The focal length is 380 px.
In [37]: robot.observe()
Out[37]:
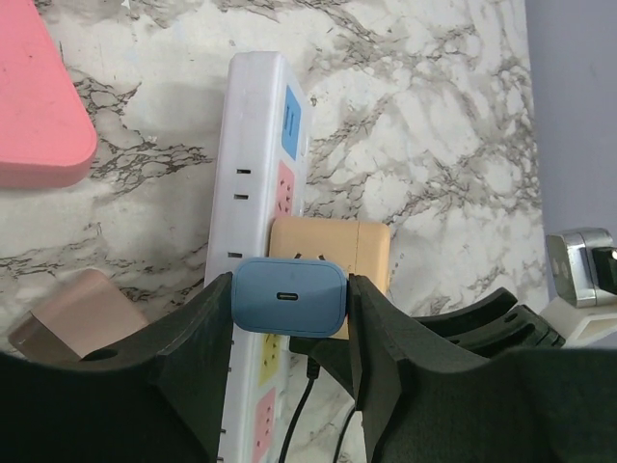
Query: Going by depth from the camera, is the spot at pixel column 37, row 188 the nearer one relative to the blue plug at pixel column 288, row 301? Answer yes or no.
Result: No
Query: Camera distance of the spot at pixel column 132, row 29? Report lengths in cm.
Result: 21.2
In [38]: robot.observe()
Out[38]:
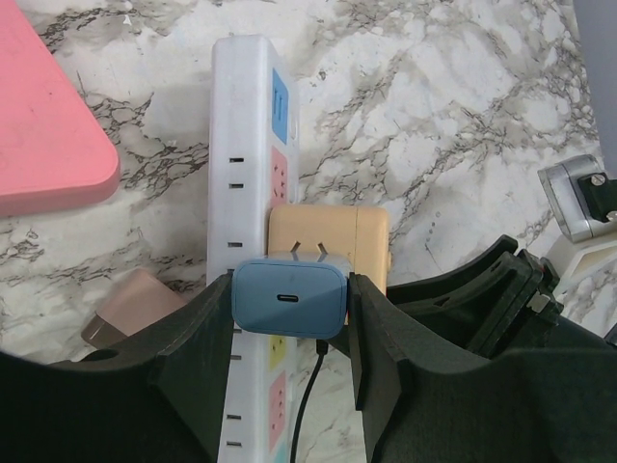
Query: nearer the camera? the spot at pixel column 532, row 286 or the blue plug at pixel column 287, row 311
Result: blue plug at pixel column 287, row 311
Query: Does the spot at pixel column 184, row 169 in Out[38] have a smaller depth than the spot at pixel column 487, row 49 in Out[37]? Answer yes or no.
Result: Yes
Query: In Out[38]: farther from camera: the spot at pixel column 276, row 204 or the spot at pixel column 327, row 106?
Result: spot at pixel column 327, row 106
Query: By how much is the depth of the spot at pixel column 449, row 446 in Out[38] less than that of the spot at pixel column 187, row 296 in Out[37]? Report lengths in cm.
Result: 17.9
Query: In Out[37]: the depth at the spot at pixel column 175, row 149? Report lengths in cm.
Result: 22.7
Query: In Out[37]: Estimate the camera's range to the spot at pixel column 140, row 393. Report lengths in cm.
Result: 6.2
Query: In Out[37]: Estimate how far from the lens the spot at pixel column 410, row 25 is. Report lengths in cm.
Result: 38.0
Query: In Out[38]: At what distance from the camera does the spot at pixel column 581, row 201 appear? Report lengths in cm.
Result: 18.6
